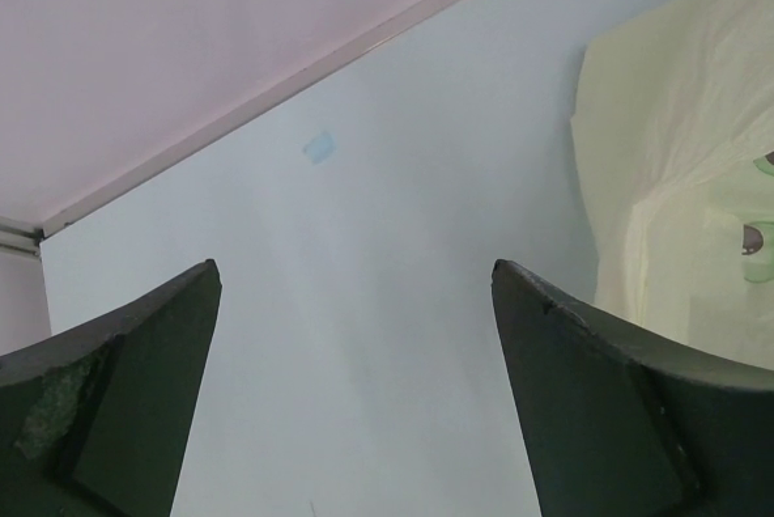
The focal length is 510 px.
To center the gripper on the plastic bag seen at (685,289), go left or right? I'd say right.
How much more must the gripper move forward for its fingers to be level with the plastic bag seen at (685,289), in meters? 0.108 m or so.
